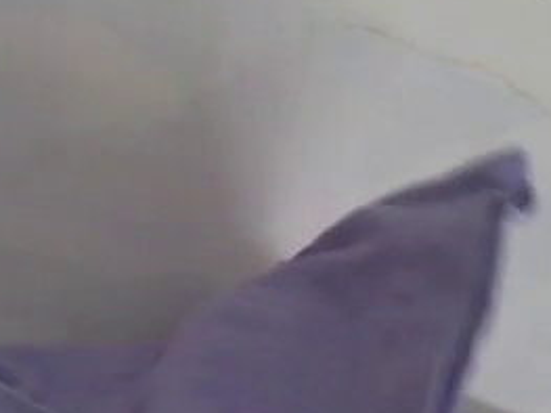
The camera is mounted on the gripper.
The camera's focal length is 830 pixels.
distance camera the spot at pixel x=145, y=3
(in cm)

Depth: 29.9 centimeters.

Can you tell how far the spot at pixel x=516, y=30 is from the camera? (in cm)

42.3 centimeters from the camera.

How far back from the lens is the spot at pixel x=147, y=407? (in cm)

Around 23.1 centimeters.

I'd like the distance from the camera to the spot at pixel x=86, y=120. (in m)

Roughly 0.274 meters from the viewpoint.

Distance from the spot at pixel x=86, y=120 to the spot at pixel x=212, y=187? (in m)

I'd say 0.051 meters.

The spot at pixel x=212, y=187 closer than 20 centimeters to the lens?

nope

